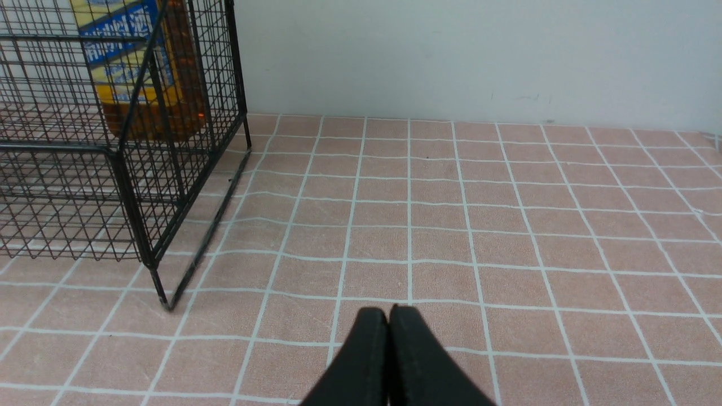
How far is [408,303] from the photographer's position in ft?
1.11

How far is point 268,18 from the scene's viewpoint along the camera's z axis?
528mm

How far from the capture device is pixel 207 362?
0.30 metres

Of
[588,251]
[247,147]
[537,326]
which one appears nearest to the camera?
[537,326]

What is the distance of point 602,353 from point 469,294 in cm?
8.7

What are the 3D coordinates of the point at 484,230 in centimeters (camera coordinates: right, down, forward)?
(8.9, 1.5, 40.6)

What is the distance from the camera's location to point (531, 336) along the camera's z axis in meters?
0.32

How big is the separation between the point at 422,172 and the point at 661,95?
0.29 m

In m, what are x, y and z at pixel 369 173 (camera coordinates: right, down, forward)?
(-0.002, -0.036, 0.478)

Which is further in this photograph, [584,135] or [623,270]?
[584,135]

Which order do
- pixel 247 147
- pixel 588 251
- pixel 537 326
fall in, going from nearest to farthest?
pixel 537 326 < pixel 588 251 < pixel 247 147

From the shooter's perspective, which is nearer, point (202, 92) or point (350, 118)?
point (202, 92)

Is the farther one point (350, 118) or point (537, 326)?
point (350, 118)

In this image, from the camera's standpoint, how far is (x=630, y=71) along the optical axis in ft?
1.77

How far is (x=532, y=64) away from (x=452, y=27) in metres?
0.09

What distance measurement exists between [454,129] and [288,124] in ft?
0.60

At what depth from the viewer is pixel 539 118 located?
57.9 cm

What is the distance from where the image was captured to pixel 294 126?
560 mm

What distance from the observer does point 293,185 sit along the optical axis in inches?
18.06

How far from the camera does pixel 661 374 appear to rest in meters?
0.29

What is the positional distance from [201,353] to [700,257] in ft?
1.17

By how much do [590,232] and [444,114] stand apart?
0.23 metres

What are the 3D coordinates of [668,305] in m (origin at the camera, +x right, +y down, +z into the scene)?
(0.197, 0.062, 0.341)
